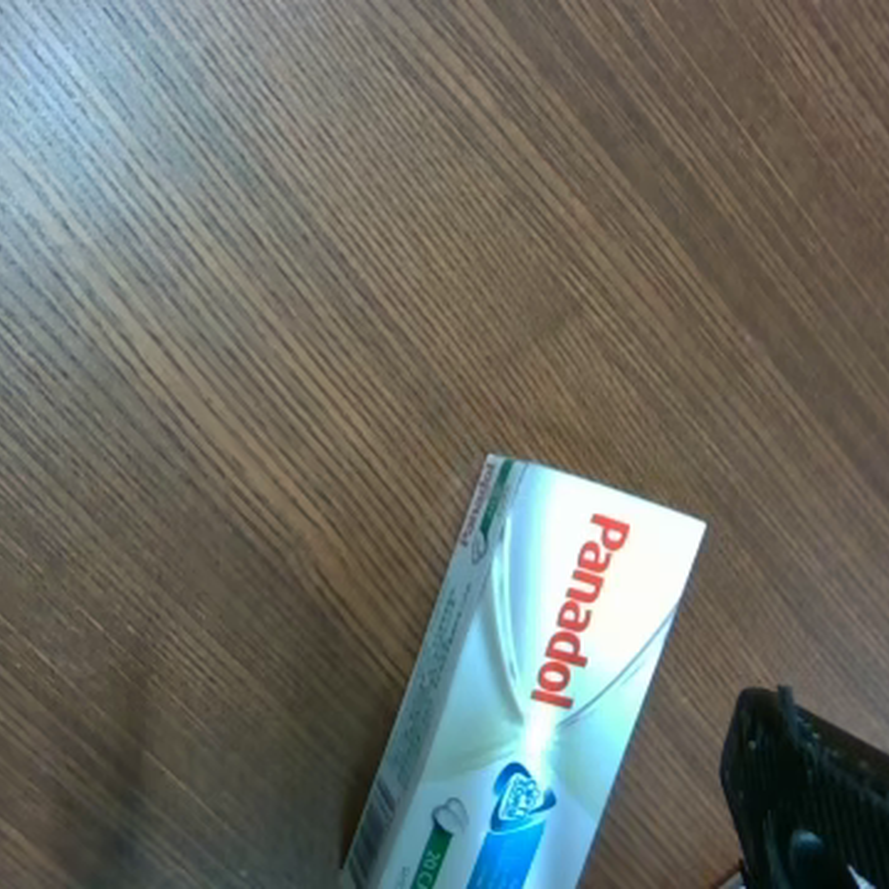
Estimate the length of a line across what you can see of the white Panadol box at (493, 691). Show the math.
Real size ≈ 5.5 cm
Endpoints: (417, 665), (629, 739)
Size in the image = √((629 − 417)² + (739 − 665)²) = 225 px
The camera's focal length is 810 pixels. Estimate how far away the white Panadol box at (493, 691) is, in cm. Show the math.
Distance from the camera = focal length × real size / size in the image = 810 × 5.5 / 225 = 19.8 cm
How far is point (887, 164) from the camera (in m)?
0.224
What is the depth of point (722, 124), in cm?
21.4
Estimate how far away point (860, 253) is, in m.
0.224
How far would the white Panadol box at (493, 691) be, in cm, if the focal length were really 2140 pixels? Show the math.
Distance from the camera = focal length × real size / size in the image = 2140 × 5.5 / 225 = 52.3 cm
